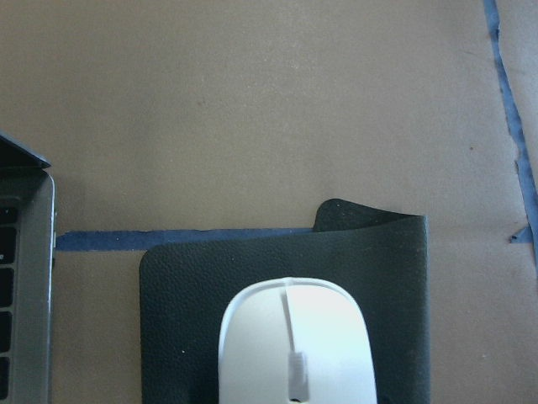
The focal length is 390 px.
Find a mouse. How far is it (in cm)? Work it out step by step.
Location: (320, 336)
Endpoints: (219, 340), (368, 340)
Apparent size = 368 - 219 = 149 px
Physical size ≈ 6.4 cm
Depth = focal length * physical size / apparent size = 390 * 6.4 / 149 = 16.8 cm
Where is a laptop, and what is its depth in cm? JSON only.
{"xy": [27, 187], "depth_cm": 17.9}
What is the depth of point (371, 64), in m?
0.238
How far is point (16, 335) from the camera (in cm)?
16.5
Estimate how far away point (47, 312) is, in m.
0.169
